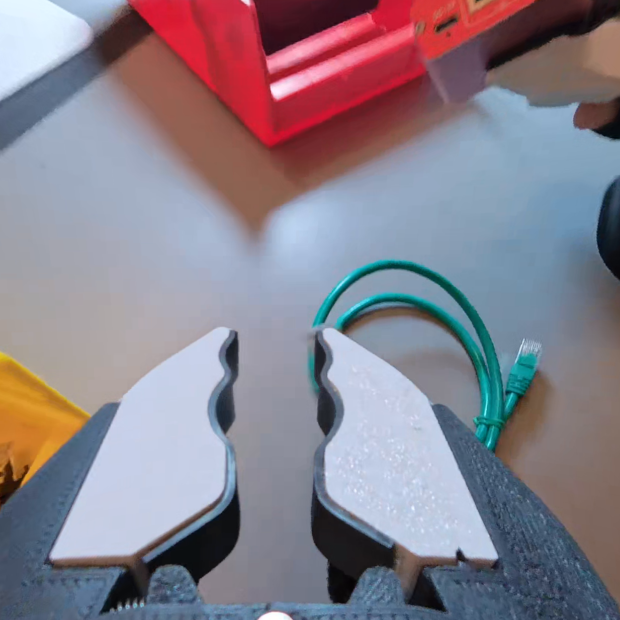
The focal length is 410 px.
Question: Point <237, 271> — depth? (in cm)
Answer: approx. 28.9 centimeters

Question: How far off is point <422, 560> from whoever took this picture? (in cm)
Answer: approx. 6.0 centimeters

Question: Please report the distance between the lens and point <427, 223>. (in cm)
Answer: approx. 32.4 centimeters

Question: Give the depth of point <184, 157> relative to the camera. (in cm)
Answer: approx. 34.1 centimeters

Question: Next: depth of point <376, 219> minus depth of point <484, 462>. (in cm)
Answer: approx. 24.3 centimeters

Question: Please determine how far apart point <484, 462> and point <174, 471> are. (in cm)
Answer: approx. 6.0 centimeters

